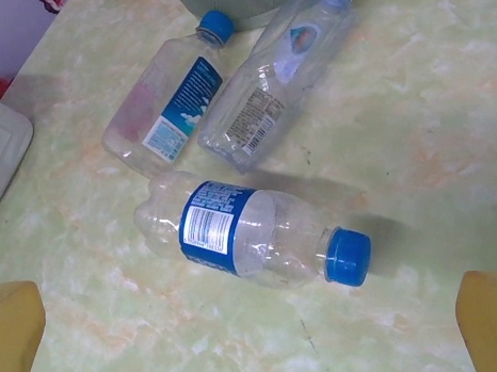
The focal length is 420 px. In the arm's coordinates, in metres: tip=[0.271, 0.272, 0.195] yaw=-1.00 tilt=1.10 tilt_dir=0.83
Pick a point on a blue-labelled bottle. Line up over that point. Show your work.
Blue-labelled bottle: pixel (249, 235)
Where the gripper would land: (402, 364)
Error right in the image ≈ -0.062 m
Error up in the image ≈ 0.067 m
Image right, in the arm's axes = (cos(yaw), sin(yaw)) = (cos(-1.00), sin(-1.00)) = (0.540, -0.841)
Image up, in the arm's axes = (-sin(yaw), cos(yaw)) = (0.841, 0.540)
Move = error right * image right + error up * image up = -0.062 * (0.540, -0.841) + 0.067 * (0.841, 0.540) = (0.023, 0.088) m
New position = tip + move = (0.271, 0.272) + (0.023, 0.088) = (0.294, 0.360) m
Length of the move = sqrt(0.023^2 + 0.088^2) = 0.091 m
Lined up before the move (within 0.02 m)? 0.091 >= 0.02, so no
